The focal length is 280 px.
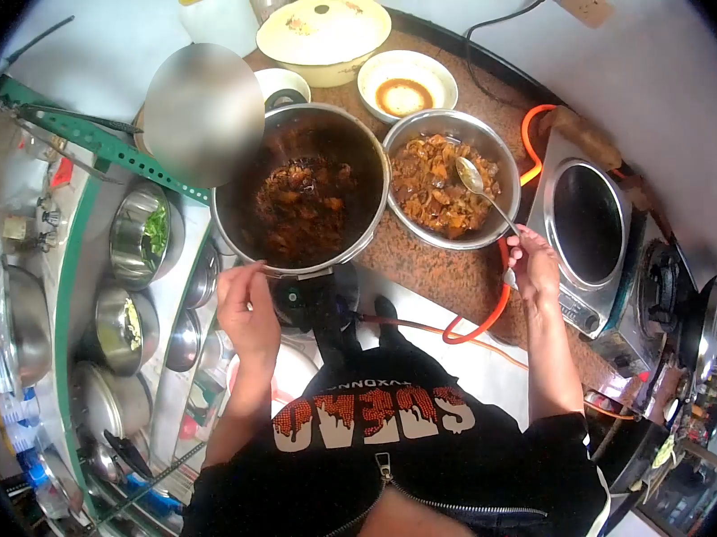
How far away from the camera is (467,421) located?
0.793 ft

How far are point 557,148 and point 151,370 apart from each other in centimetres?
120.5

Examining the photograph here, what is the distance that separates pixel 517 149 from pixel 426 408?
1.915 feet

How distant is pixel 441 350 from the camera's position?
54.24 inches

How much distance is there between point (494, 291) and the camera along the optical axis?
0.514 metres

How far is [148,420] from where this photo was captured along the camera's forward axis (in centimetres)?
60.9

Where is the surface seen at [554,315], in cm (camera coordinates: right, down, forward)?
(26.4, 6.2, 30.1)

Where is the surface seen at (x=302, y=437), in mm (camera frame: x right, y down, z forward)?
(-58, 171, 239)

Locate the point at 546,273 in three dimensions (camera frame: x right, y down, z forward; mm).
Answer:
(250, 6, 308)

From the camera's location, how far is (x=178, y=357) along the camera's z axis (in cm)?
79.4

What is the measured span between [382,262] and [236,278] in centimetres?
28.7

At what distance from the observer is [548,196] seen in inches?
16.96

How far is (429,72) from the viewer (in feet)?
1.540

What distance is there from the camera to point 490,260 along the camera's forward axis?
0.519m

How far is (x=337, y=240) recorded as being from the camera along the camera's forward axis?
1.642 ft

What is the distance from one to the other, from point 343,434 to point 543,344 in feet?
0.943
